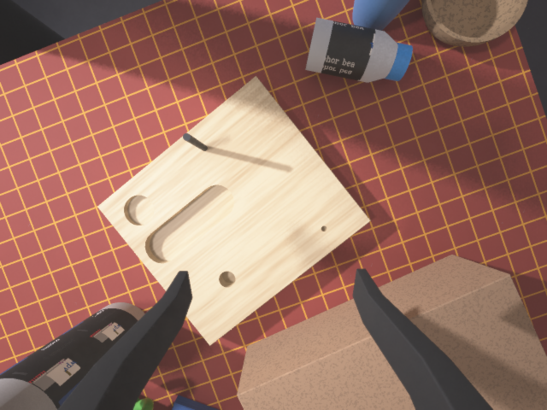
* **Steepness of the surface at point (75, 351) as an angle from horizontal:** 90°
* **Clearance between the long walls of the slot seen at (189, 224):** 3 cm
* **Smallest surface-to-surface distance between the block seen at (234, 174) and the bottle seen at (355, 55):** 4 cm
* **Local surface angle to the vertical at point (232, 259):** 90°
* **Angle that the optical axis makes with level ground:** 87°
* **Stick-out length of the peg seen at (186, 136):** 5 cm
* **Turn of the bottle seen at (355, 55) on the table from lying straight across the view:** 12°
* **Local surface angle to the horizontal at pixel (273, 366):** 90°
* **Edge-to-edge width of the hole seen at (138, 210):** 3 cm
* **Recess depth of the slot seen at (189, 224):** 1 cm
